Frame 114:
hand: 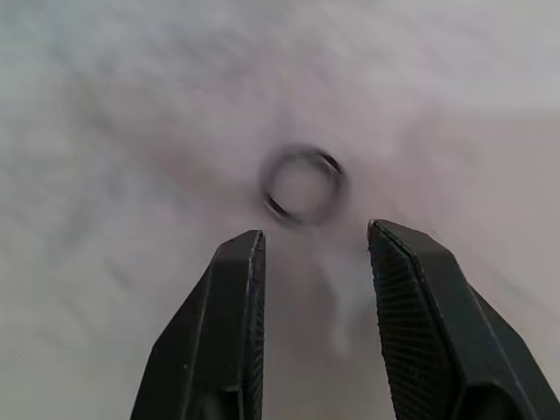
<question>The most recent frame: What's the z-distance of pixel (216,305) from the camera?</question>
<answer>70mm</answer>
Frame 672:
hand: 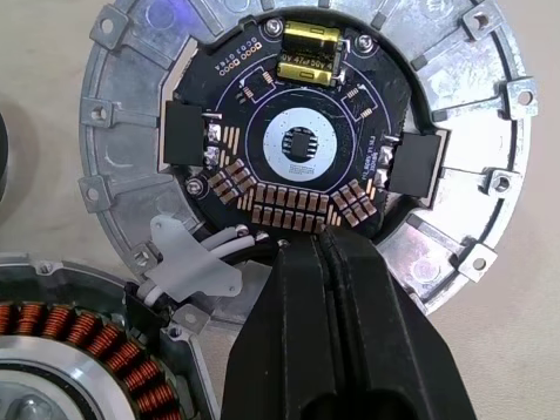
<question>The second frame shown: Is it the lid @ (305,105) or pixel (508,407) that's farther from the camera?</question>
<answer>pixel (508,407)</answer>
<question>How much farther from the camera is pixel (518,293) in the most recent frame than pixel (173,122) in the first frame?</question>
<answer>36mm</answer>
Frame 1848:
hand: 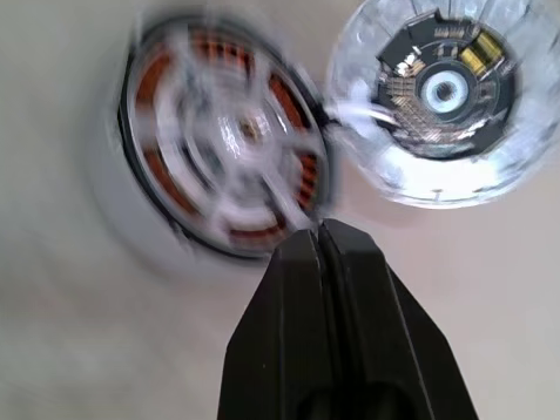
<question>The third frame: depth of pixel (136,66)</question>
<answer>140mm</answer>
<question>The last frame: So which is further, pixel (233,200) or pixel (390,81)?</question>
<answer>pixel (390,81)</answer>
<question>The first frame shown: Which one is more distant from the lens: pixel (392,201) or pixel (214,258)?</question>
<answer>pixel (392,201)</answer>
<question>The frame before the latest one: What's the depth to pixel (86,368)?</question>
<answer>96mm</answer>
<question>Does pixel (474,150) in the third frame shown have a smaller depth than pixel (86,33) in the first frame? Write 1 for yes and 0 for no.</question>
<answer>0</answer>
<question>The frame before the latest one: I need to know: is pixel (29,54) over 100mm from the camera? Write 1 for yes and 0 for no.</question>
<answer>1</answer>
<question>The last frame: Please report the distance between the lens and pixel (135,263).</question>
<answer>139mm</answer>
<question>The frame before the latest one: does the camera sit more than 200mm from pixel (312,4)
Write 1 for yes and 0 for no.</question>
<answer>0</answer>
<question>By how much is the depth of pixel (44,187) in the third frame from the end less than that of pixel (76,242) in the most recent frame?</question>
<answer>24mm</answer>
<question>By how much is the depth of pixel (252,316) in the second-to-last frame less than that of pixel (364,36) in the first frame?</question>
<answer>43mm</answer>
